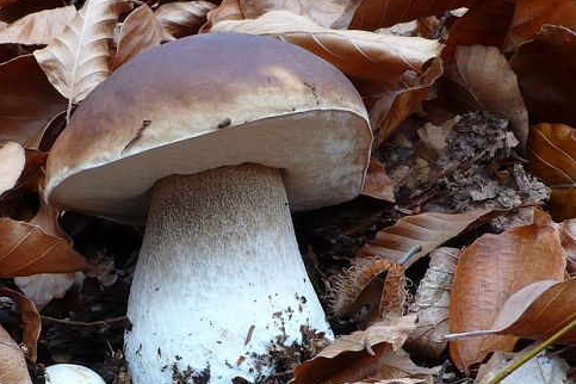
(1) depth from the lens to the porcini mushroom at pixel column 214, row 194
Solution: 39.4 centimeters
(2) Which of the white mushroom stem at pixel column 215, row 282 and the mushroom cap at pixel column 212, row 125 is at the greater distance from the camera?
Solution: the white mushroom stem
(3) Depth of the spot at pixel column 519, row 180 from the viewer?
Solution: 42.7 centimeters
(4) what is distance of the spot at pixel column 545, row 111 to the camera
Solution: 44.6 centimeters
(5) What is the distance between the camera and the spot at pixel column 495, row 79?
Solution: 43.8 centimeters
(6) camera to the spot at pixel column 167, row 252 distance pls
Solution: 39.7 centimeters
